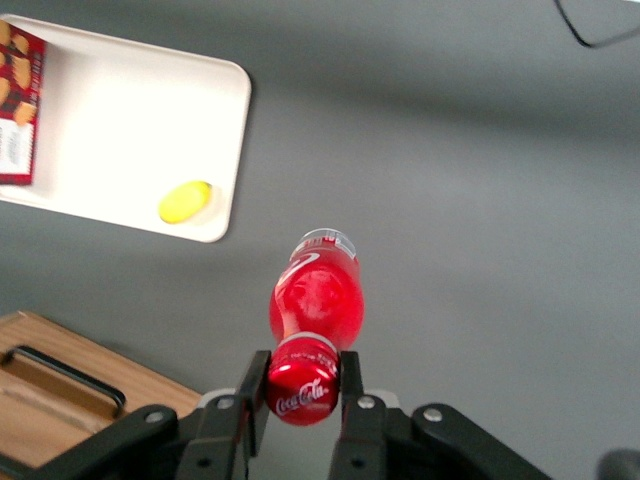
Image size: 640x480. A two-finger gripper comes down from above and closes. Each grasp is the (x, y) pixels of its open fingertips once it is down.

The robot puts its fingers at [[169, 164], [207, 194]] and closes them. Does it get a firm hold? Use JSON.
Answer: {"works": false, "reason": "finger_hits_object"}

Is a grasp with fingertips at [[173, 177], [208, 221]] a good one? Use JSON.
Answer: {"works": true}

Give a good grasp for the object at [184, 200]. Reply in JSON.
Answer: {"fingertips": [[174, 183], [203, 218]]}

